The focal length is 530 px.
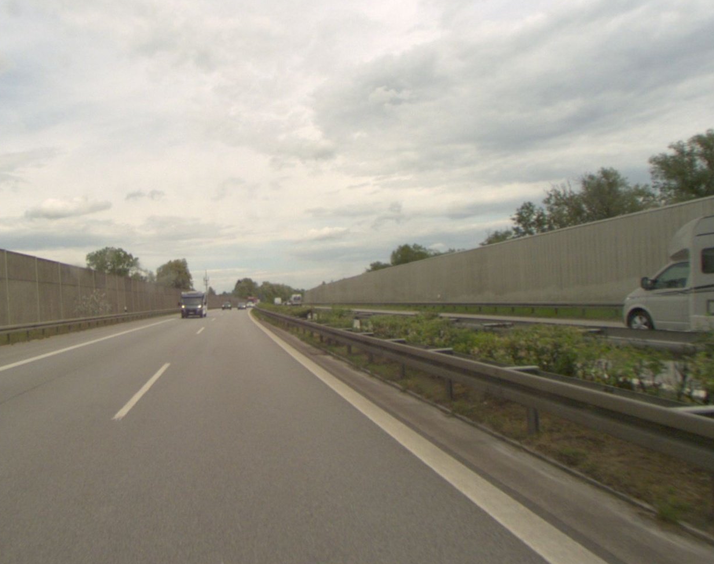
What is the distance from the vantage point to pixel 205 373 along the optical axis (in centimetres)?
1137

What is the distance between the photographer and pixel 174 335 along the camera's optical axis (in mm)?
23256

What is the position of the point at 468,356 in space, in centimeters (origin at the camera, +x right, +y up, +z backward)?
(149, -112, -845)

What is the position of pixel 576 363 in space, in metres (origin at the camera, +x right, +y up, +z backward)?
(2.16, -0.89, -6.35)

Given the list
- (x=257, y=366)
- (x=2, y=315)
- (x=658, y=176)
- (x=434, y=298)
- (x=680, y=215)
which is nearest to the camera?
(x=257, y=366)

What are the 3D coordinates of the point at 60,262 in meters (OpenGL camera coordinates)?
(-18.44, 1.30, -29.42)

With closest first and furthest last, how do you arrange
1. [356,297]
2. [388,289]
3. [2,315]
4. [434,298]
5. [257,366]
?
1. [257,366]
2. [2,315]
3. [434,298]
4. [388,289]
5. [356,297]

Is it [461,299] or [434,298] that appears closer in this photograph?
[461,299]

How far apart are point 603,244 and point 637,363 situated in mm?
24047

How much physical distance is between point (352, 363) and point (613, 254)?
19070 mm

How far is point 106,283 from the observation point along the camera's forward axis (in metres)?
40.4

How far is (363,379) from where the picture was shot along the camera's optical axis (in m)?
11.2

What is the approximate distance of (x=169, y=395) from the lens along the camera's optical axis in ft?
28.5

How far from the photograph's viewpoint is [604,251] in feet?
93.7

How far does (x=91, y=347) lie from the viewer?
1759 cm

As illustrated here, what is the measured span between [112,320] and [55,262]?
10.3m

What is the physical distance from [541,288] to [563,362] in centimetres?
2777

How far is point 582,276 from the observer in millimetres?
30012

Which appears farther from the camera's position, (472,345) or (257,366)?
(257,366)

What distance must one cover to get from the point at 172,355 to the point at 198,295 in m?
35.8

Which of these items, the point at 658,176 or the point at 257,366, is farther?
the point at 658,176

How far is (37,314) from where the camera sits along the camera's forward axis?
25.2 metres

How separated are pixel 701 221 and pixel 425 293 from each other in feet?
93.4
